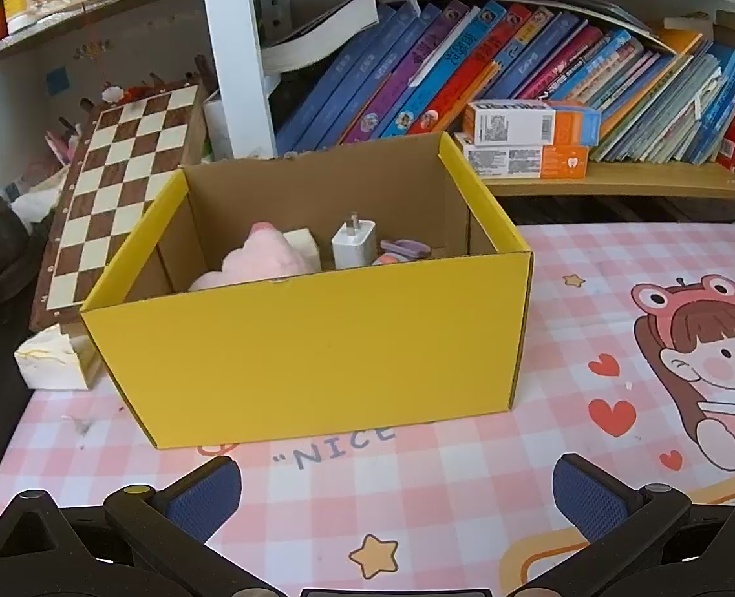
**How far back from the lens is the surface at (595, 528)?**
0.10 m

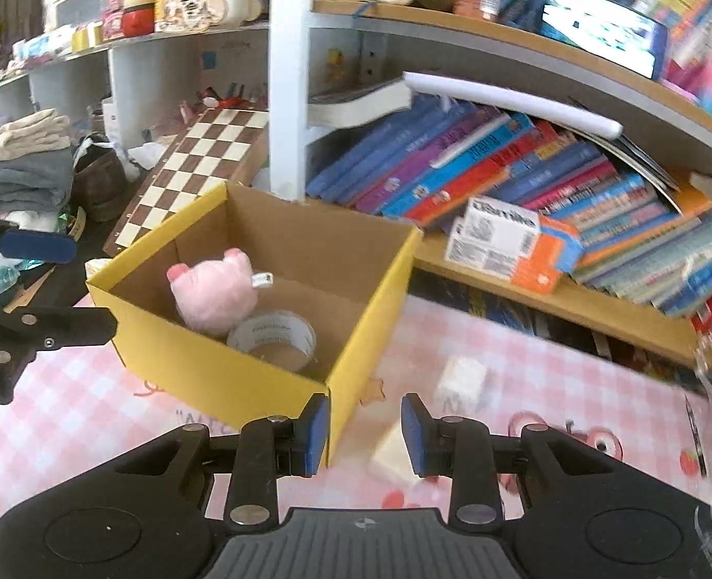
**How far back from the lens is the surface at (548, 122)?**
0.38 m

